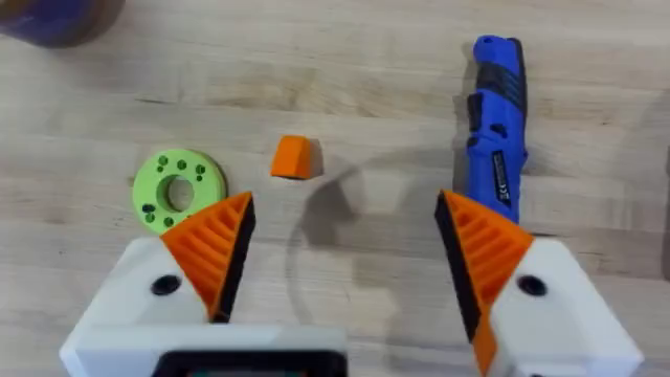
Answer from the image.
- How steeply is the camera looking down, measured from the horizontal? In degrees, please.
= 86
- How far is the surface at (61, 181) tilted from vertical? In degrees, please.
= 90
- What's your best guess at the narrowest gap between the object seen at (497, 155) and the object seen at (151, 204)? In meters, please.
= 0.23
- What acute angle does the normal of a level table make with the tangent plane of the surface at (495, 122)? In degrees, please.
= 77
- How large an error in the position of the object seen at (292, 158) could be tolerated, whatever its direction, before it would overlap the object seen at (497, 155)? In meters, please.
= 0.14
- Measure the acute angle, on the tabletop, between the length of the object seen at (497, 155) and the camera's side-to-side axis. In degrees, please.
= 88
